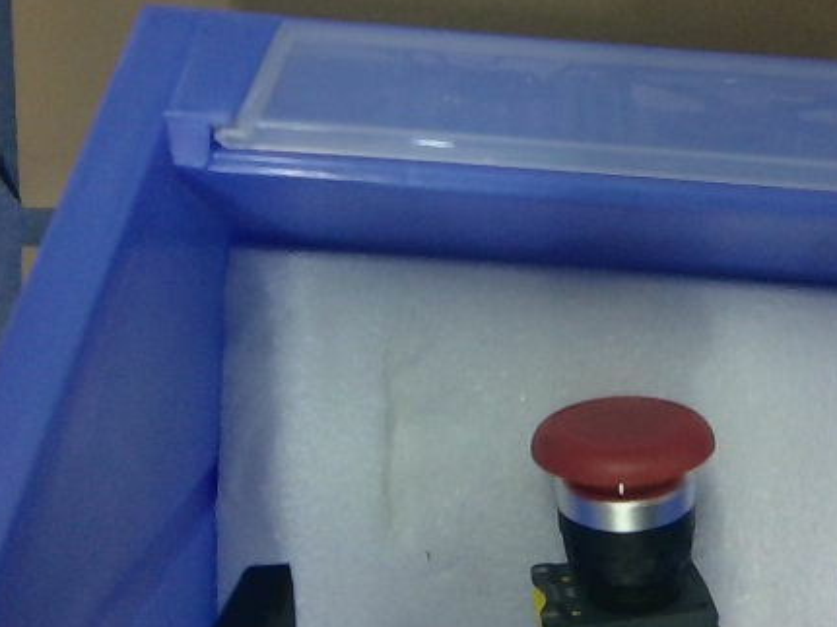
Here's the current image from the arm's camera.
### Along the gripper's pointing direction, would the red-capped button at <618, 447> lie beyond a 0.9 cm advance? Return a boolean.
True

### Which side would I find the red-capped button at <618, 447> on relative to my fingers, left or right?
To grasp the red-capped button at <618, 447>, the jaws have to slide right.

